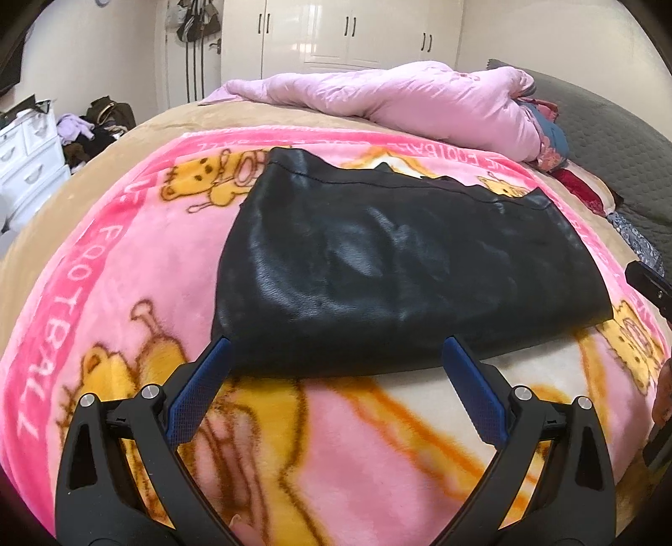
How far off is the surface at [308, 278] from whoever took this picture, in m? 0.172
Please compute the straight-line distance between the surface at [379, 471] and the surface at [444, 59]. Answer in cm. 314.0
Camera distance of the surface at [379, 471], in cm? 11.3
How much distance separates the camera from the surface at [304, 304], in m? 0.158
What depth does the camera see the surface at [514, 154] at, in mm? 736
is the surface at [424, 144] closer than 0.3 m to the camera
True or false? false
